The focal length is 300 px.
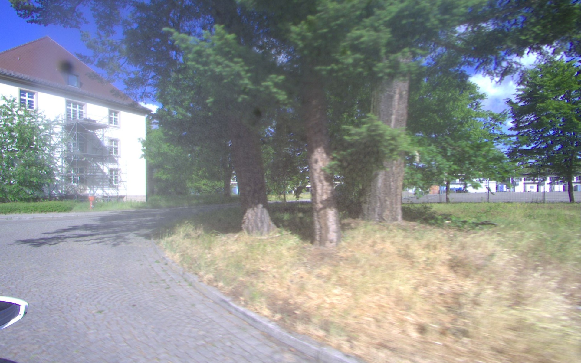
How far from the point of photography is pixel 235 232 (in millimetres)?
7560

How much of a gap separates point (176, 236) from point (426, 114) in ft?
27.1

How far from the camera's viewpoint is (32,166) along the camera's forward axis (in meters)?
26.9

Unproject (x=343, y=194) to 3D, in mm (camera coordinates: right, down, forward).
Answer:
(2407, 329, 13585)

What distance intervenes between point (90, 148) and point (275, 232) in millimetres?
35935

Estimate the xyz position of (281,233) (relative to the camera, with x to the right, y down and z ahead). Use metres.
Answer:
(-0.23, 1.07, 7.02)

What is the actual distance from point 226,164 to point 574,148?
1233 inches

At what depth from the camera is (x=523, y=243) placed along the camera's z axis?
18.6ft

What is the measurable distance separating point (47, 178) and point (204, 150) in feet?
81.2

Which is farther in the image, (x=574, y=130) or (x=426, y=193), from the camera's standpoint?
(x=574, y=130)

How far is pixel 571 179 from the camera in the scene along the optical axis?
62.2 feet

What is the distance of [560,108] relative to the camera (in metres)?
17.5

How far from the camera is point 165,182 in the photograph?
52.6 metres

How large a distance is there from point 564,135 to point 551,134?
180 cm

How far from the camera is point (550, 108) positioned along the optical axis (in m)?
17.5

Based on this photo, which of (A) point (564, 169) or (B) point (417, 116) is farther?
(A) point (564, 169)

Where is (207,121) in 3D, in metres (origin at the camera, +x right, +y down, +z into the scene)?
(-2.20, -1.66, 7.81)

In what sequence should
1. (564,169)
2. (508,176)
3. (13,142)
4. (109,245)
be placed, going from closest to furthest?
(508,176) → (109,245) → (564,169) → (13,142)

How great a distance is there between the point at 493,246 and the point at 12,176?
1264 inches

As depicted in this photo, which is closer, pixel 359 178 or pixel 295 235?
pixel 359 178

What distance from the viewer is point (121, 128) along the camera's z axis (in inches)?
1468

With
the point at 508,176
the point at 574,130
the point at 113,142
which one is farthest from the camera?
the point at 113,142

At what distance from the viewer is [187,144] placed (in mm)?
8022
